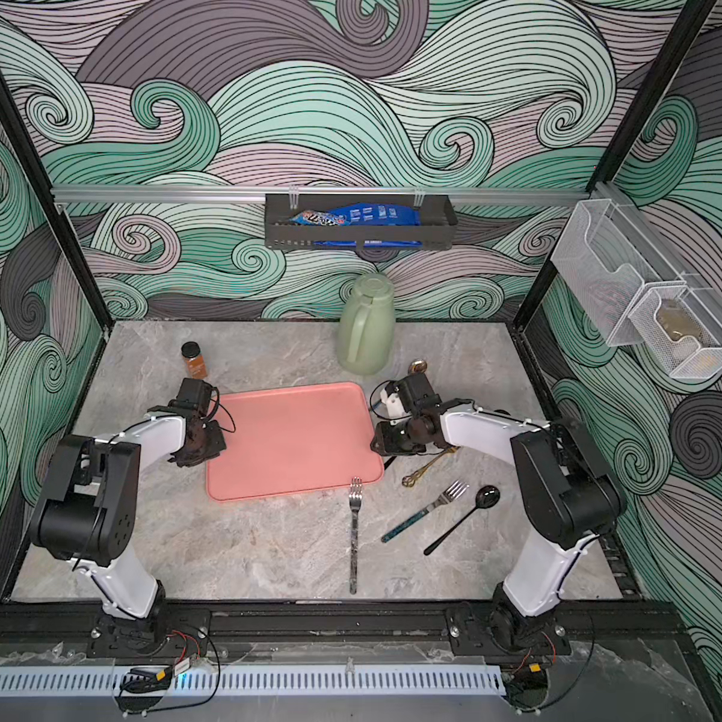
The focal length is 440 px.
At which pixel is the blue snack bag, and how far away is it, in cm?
(356, 214), 94.3 cm
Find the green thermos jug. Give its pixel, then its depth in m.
(366, 322), 0.949 m
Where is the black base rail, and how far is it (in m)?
(237, 632), 0.759 m
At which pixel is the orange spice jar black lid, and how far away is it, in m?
(191, 349), 1.040 m
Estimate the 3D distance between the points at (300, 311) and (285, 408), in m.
0.312
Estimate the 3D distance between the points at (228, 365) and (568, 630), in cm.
87.2
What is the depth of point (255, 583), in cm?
80.6
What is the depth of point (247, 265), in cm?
115.0
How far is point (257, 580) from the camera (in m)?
0.806
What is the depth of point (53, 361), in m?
1.020
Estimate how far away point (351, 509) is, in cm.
89.3
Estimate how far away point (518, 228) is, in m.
1.058
